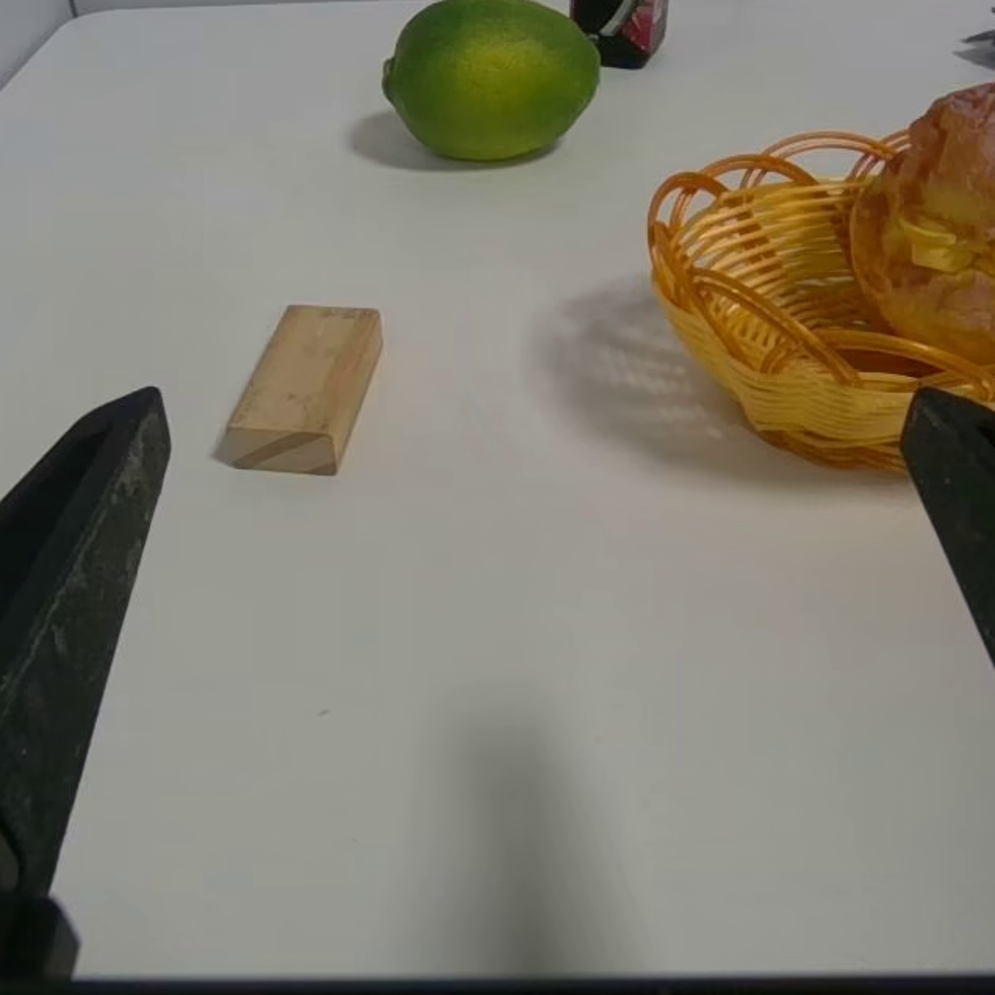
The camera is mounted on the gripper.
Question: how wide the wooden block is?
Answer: Approx. 32 millimetres.

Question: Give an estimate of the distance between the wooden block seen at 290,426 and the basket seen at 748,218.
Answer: Approx. 146 millimetres.

